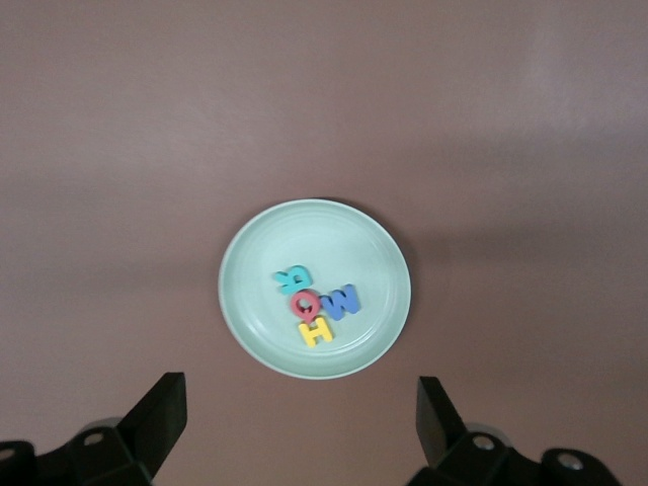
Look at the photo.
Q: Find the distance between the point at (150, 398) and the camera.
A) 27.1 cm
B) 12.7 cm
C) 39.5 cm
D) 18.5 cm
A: B) 12.7 cm
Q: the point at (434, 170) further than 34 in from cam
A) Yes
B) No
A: B) No
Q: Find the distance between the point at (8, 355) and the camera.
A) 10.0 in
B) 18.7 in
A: B) 18.7 in
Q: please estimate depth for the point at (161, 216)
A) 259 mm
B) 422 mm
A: B) 422 mm
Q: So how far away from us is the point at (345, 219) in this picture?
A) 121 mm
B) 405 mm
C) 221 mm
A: B) 405 mm
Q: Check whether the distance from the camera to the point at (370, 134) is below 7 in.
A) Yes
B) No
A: B) No
